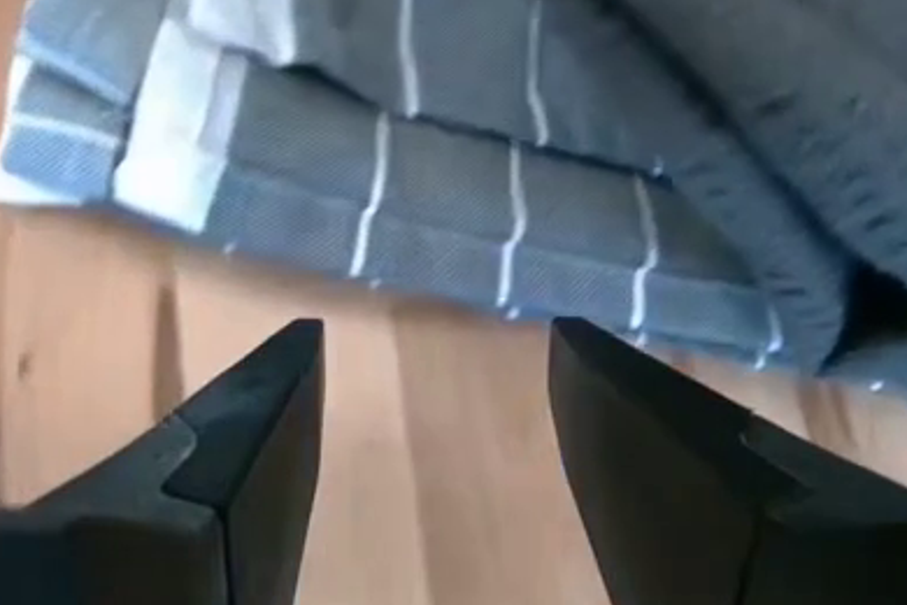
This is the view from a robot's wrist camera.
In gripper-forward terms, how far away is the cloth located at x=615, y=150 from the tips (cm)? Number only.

6.3

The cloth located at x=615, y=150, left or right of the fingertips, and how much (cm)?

4.1 right

